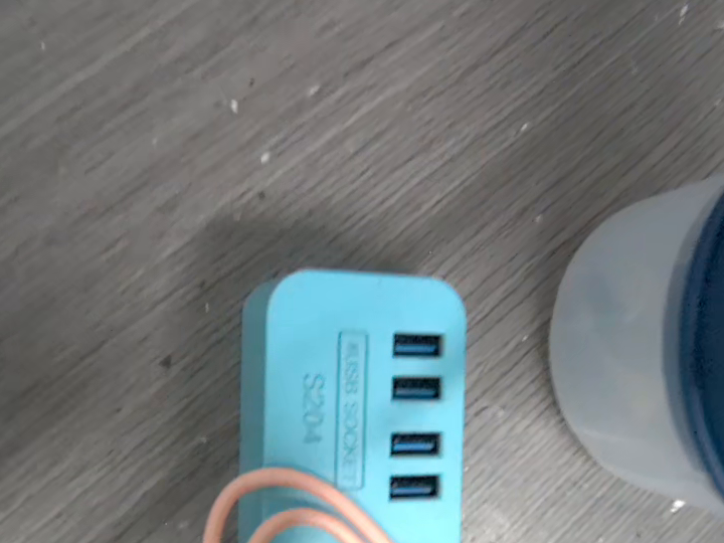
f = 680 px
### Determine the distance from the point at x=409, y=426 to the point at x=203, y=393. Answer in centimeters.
5.4 cm or so.

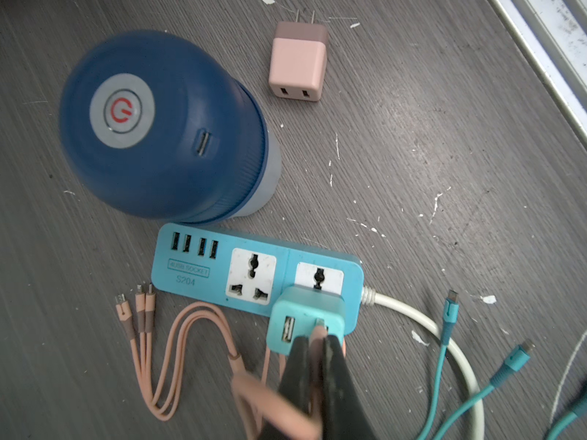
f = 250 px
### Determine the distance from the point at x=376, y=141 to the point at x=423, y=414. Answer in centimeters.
20.2 cm or so.

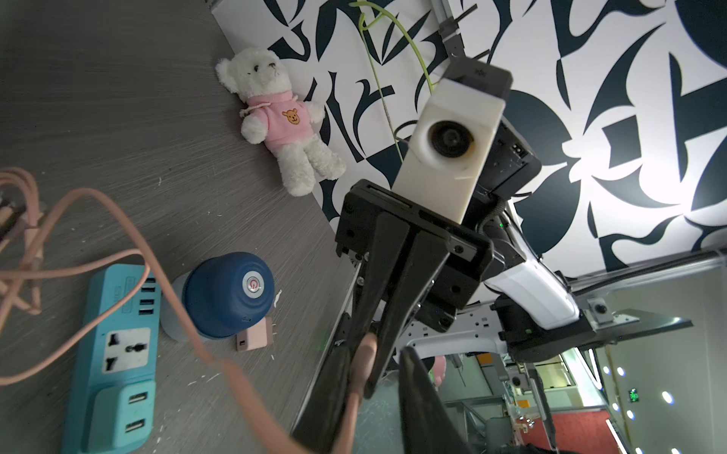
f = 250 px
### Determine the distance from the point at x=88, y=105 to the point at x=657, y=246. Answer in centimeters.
112.5 cm or so.

